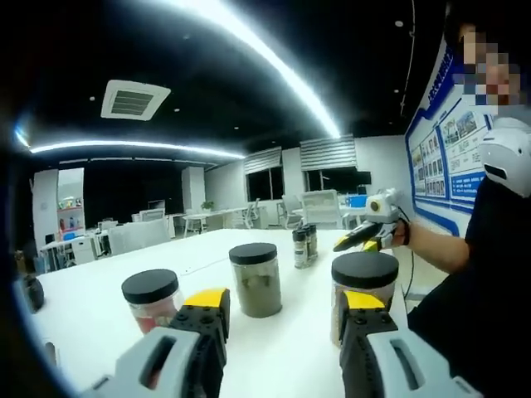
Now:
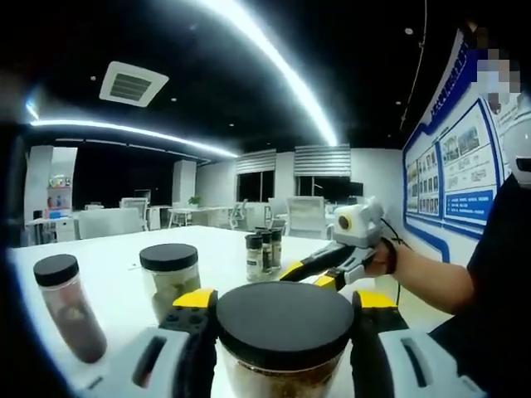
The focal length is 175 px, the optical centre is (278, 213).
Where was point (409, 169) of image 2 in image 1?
[413, 154]
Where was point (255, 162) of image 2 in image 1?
[262, 161]
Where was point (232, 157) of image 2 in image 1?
[239, 158]
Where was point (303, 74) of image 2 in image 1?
[301, 72]
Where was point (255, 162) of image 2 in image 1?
[263, 160]
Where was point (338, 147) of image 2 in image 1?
[341, 138]
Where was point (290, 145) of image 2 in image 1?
[295, 141]
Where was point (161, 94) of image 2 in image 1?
[164, 106]
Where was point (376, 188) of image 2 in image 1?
[383, 175]
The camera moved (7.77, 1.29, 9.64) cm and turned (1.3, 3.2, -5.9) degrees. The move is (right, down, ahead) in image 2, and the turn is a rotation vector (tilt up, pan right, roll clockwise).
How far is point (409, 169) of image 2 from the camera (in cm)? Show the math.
Match in image 1: (413, 154)
Lens distortion: too large to triangulate
Depth by eye ≈ 307.0 cm
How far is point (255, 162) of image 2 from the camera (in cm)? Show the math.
Match in image 1: (262, 161)
Lens distortion: small
With the camera's turn undone = (262, 161) rotated by (-1.3, -3.2, 5.9) degrees = (257, 163)
Shift in x = 257 - 255 = 2 px, too small to triangulate
Depth by eye ≈ 531.3 cm
